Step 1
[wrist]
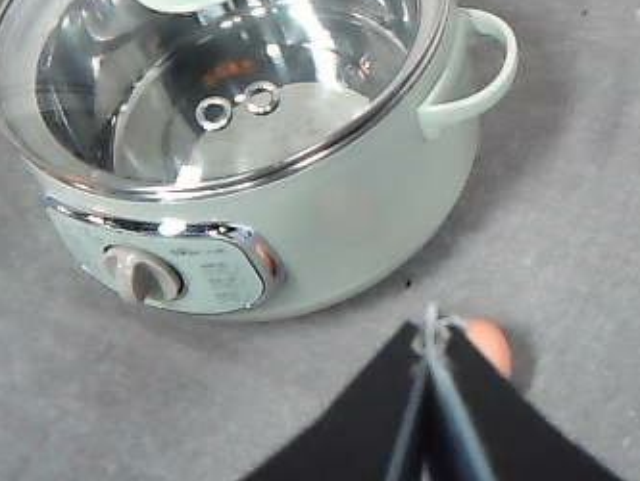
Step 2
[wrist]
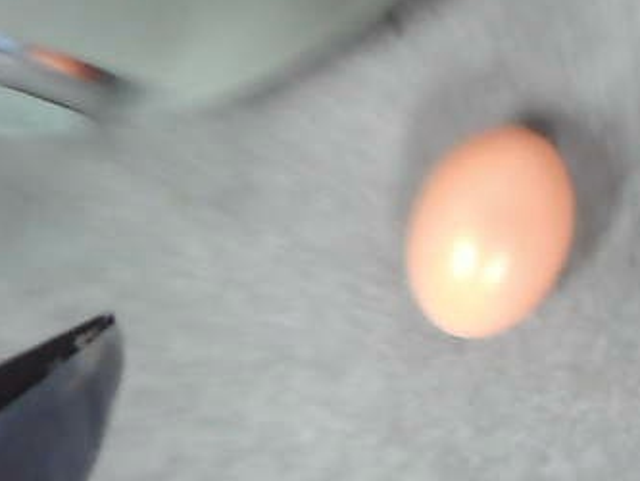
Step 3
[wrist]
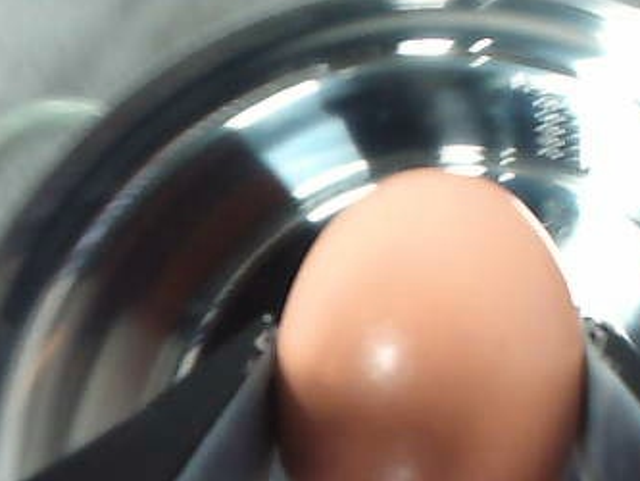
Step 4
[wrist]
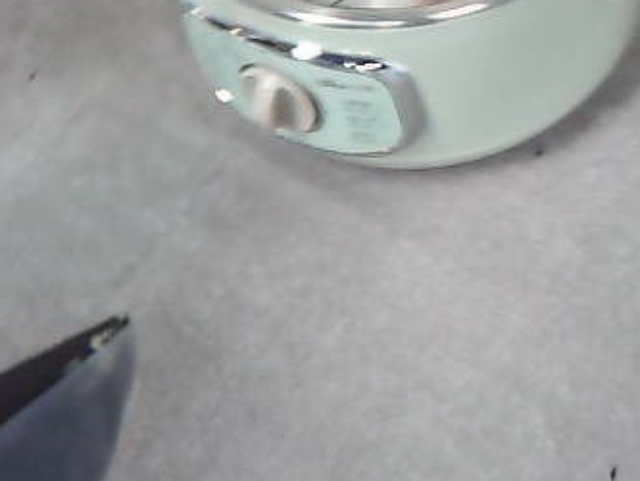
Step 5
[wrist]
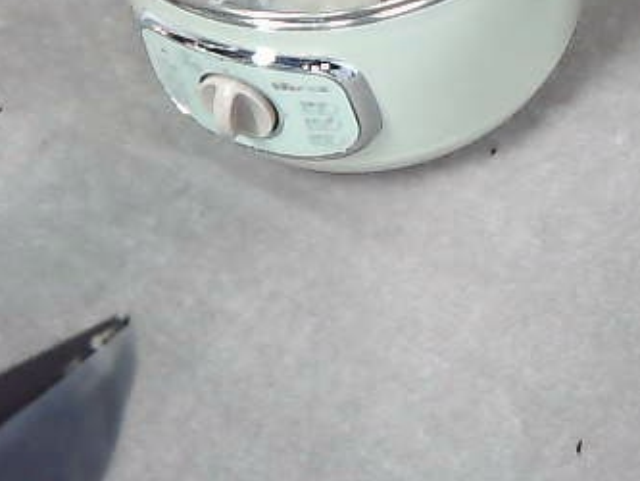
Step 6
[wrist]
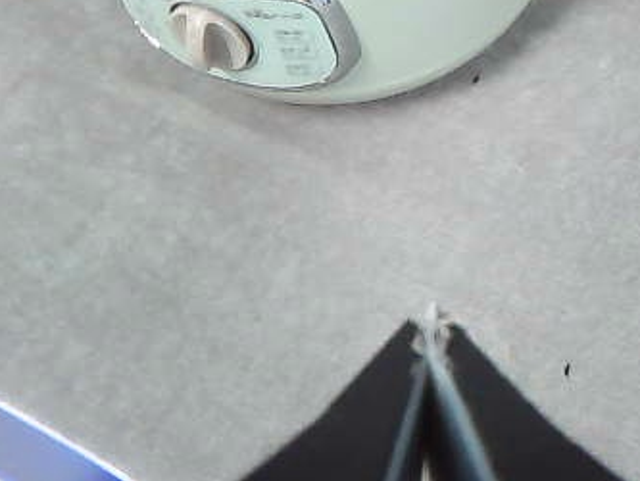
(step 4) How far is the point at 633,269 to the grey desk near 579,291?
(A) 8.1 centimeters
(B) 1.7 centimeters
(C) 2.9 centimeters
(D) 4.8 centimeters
C
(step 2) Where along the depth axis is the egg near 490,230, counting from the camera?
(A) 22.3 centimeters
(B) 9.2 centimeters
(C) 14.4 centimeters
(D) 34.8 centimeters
A
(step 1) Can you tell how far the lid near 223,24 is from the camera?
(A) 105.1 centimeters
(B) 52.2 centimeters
B
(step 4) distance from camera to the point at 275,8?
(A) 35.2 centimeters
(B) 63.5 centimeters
A
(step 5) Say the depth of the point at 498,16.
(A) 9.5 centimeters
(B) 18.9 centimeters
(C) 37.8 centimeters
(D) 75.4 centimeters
C
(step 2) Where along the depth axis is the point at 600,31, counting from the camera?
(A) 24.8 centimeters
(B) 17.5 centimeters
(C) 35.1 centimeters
A
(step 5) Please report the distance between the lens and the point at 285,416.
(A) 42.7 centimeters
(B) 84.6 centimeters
A
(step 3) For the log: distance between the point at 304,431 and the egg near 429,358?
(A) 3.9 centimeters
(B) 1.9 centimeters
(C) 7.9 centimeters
B
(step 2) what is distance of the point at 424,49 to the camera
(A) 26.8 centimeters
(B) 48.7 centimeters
A
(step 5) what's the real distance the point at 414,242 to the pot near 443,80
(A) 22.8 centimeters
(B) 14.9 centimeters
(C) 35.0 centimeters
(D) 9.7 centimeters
D
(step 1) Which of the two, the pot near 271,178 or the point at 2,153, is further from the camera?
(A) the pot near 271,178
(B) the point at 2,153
B
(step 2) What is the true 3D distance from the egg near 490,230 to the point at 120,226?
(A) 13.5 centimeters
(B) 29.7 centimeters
A
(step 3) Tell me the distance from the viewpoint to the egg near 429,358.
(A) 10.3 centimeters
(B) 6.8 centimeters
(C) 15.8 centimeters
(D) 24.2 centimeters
A
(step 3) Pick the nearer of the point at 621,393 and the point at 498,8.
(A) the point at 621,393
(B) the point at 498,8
A
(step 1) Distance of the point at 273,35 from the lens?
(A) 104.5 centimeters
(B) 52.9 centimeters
B
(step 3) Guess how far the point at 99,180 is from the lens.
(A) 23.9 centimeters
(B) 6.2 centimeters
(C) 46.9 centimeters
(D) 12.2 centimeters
A
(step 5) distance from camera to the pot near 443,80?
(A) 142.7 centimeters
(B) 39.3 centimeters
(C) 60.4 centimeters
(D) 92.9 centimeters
B
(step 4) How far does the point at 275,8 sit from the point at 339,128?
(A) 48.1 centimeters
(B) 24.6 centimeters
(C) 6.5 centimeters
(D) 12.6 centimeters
C
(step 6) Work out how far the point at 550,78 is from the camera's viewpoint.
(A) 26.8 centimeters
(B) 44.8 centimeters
B
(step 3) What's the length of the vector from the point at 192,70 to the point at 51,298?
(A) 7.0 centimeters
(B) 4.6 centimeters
A
